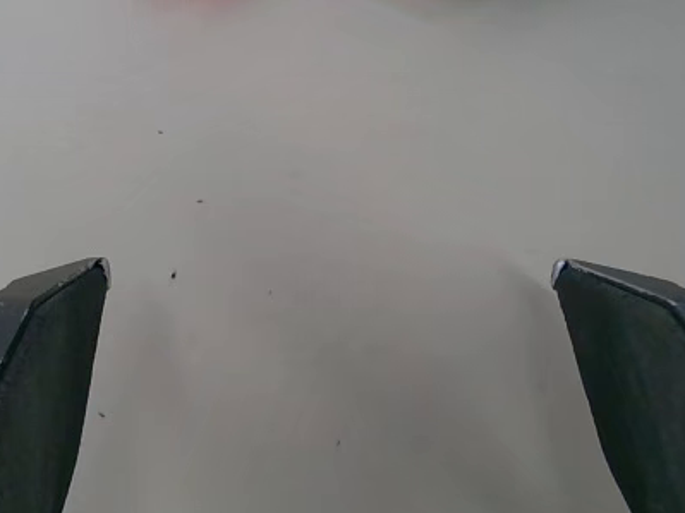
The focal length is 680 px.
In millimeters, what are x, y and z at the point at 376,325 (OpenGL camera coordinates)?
(6, -12, -118)

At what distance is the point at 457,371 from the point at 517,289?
0.058 feet

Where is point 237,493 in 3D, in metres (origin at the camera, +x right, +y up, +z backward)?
(-0.017, -0.037, -0.105)

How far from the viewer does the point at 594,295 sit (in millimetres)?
94

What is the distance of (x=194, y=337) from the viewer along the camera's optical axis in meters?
0.120

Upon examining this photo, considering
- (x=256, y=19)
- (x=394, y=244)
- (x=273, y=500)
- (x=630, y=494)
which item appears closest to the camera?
(x=630, y=494)

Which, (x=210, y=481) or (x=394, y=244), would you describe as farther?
(x=394, y=244)

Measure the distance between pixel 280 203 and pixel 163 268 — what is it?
0.026 m

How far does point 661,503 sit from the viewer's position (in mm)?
79

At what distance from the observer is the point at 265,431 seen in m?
0.110

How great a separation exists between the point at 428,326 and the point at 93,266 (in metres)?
0.056

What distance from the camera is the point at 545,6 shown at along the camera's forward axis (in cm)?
15.0

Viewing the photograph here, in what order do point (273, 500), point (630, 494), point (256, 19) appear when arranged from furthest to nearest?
point (256, 19)
point (273, 500)
point (630, 494)

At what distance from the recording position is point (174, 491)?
0.342 feet

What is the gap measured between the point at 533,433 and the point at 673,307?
3.4 centimetres

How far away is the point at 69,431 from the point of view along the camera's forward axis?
82mm

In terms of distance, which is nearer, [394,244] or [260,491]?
[260,491]

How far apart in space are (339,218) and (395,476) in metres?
0.049

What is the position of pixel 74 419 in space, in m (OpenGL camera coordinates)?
(-0.035, -0.021, -0.085)

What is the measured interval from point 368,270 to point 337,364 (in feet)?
0.062

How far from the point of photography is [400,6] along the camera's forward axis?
0.514 ft

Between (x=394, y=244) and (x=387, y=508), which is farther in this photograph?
(x=394, y=244)

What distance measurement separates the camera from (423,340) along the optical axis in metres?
0.116
